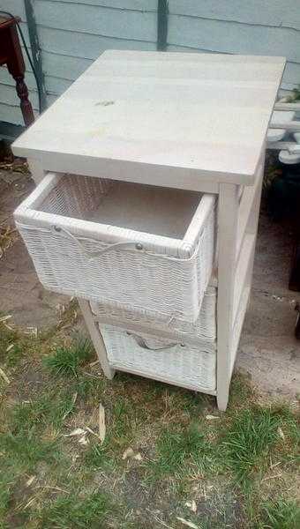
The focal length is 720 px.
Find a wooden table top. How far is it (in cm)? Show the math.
Pixel: (161, 119)
Edges: (16, 140), (273, 103)
Span in the image = √((273 - 16)² + (140 - 103)²) = 260 px
Real span ≈ 49.3 cm
Depth = focal length × real span / span in the image = 720 × 49.3 / 260 = 136.5 cm
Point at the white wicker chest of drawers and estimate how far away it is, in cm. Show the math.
Pixel: (171, 156)
Edges: (150, 376), (158, 53)
Span in the image = √((158 - 150)² + (376 - 53)²) = 323 px
Real span ≈ 60.9 cm
Depth = focal length × real span / span in the image = 720 × 60.9 / 323 = 135.8 cm
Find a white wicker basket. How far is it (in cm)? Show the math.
Pixel: (114, 244)
Edges: (15, 216), (211, 264)
Span in the image = √((211 - 15)² + (264 - 216)²) = 202 px
Real span ≈ 36.2 cm
Depth = focal length × real span / span in the image = 720 × 36.2 / 202 = 129.0 cm
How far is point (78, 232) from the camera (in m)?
1.239
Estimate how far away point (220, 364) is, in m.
1.626
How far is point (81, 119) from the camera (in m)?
1.393
